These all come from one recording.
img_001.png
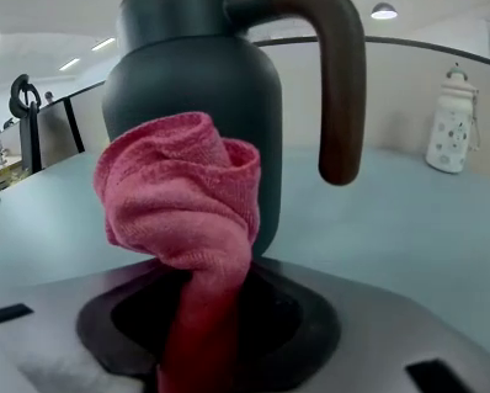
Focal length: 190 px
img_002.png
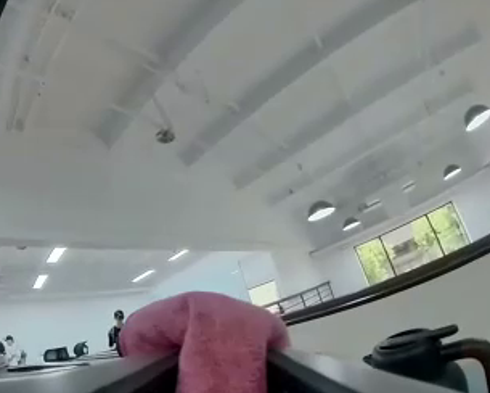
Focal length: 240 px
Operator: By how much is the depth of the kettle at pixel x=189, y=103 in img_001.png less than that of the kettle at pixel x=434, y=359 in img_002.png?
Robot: 5.0in
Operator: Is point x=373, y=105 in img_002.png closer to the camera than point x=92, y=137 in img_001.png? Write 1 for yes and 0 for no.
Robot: 0
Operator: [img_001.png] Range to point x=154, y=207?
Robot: 3.2in
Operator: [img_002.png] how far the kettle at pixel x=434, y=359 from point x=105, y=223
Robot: 119.7in
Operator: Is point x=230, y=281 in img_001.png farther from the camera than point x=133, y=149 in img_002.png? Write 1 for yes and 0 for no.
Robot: 0
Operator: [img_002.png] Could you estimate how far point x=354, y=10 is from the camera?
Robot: 103.1in
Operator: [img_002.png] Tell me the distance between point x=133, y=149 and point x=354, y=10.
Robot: 137.3in
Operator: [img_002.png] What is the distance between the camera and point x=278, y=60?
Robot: 120.5in
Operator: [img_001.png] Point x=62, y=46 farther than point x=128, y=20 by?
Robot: 88.3in
